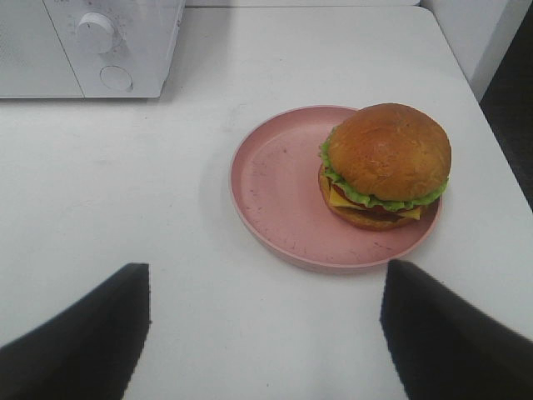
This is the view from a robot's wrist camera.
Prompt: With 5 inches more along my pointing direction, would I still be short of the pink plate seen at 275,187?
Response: Yes

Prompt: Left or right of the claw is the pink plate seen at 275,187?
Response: Right

